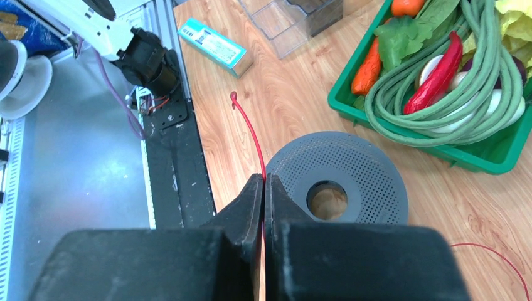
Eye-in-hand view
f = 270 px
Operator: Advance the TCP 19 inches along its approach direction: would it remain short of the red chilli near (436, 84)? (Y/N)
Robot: N
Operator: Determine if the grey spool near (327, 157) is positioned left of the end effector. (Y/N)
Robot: N
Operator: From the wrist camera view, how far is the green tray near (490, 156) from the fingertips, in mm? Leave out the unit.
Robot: 380
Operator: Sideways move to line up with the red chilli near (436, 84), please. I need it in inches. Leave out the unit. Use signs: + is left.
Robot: -9.5
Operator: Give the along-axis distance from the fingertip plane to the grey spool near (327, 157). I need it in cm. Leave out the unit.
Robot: 15.4
